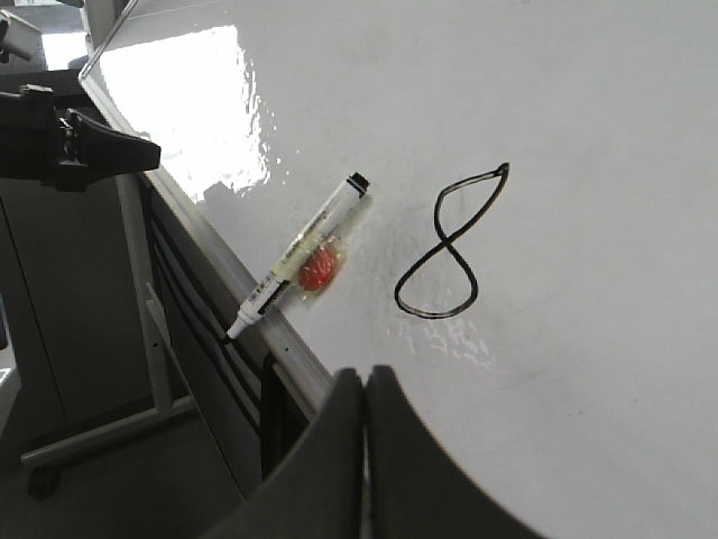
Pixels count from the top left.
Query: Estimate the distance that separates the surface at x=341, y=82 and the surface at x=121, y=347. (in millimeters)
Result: 943
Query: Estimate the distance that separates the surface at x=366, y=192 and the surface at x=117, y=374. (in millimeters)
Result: 1035
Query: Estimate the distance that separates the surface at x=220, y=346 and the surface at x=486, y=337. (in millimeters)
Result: 416
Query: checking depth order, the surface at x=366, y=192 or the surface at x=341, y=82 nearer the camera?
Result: surface at x=366, y=192
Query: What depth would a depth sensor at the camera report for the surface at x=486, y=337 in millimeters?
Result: 270
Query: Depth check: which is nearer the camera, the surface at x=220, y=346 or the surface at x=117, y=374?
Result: surface at x=220, y=346
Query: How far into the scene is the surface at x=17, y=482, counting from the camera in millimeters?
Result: 1304
